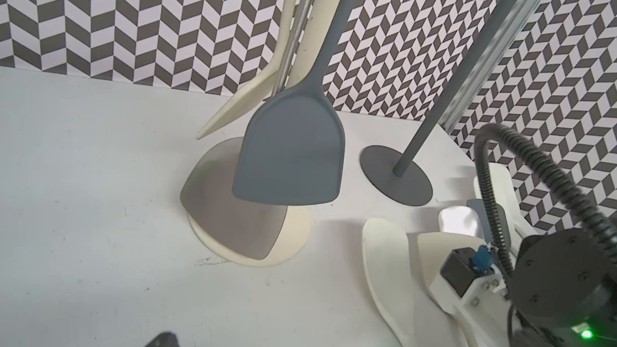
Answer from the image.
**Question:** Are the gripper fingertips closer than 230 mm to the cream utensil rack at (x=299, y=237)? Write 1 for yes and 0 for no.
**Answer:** 0

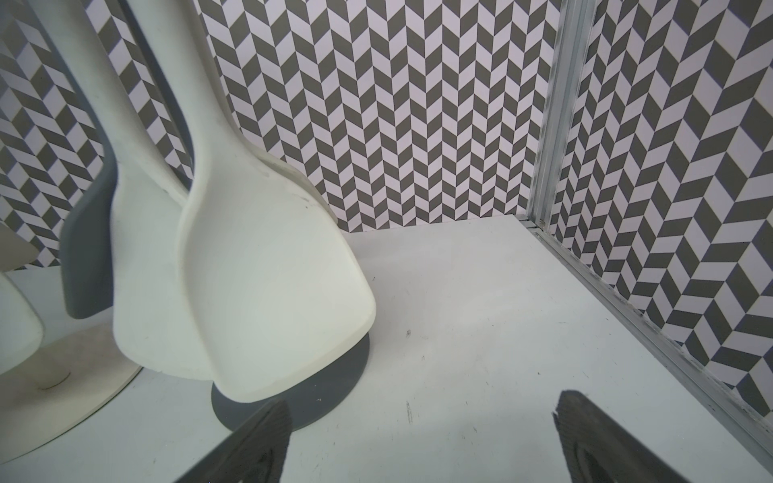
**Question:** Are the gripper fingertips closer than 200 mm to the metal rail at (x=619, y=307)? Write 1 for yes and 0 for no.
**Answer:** 0

